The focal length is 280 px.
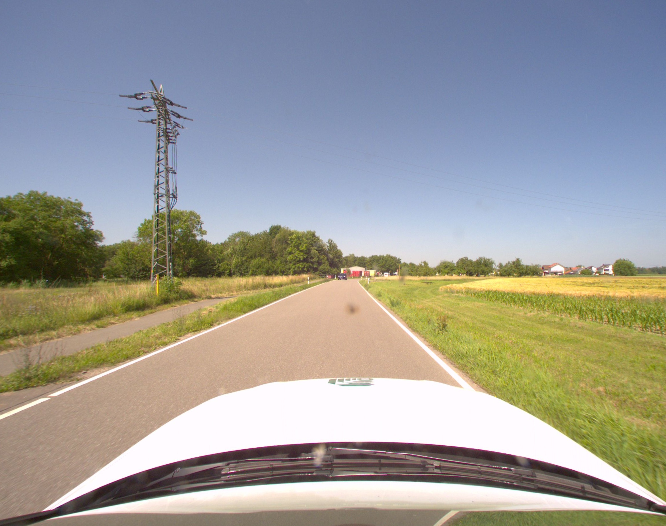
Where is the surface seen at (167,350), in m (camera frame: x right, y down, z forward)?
(-3.36, 1.77, 5.80)

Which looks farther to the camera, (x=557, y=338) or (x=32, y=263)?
(x=32, y=263)

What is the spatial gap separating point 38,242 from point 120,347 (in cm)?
4284

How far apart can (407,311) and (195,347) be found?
6.64 metres

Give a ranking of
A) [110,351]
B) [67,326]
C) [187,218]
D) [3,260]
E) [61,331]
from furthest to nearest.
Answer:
[187,218] → [3,260] → [67,326] → [61,331] → [110,351]

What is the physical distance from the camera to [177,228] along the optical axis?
197ft

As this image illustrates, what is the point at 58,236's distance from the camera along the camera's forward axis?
45857 mm

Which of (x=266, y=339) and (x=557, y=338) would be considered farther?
(x=557, y=338)

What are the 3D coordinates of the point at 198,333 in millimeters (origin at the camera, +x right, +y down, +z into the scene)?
(-3502, 1837, 7403)

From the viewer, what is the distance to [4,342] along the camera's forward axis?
7.17m

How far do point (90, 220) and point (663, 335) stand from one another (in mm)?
59847

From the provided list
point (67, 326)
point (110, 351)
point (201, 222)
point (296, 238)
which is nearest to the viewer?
point (110, 351)

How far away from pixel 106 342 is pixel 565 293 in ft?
106

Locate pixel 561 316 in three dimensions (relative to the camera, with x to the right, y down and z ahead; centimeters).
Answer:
(1099, 252, 1274)

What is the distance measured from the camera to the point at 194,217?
69.5 m

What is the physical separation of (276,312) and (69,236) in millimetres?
42211

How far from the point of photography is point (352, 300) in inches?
611

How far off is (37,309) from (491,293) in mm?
28386

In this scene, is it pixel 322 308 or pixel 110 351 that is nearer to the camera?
pixel 110 351

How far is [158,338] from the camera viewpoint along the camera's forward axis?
7065mm

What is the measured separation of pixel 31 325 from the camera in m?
8.78

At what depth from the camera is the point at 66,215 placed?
40.5 metres

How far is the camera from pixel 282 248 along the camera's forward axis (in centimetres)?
8070
